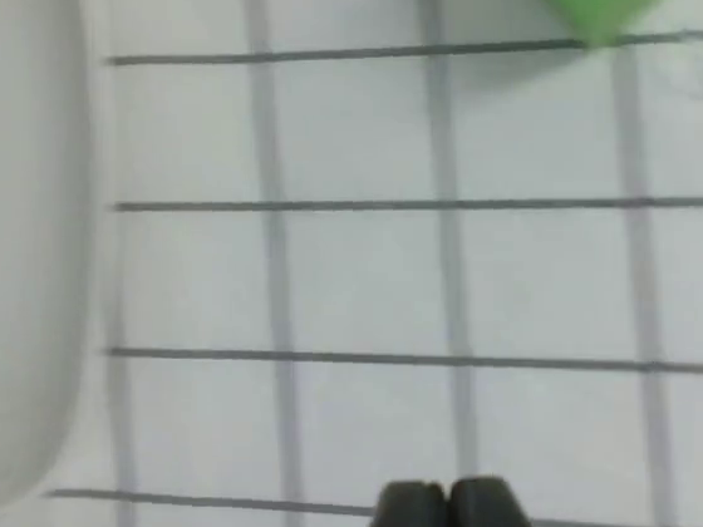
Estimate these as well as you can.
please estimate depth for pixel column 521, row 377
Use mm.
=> 297 mm.
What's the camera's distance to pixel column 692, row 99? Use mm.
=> 285 mm.
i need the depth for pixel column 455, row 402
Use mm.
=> 303 mm.
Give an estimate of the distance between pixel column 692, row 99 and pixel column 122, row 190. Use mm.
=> 160 mm.
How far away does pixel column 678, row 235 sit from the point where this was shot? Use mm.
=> 286 mm.
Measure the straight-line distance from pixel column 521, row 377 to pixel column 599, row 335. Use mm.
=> 23 mm.
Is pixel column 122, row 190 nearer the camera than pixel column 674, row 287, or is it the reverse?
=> Pixel column 674, row 287.
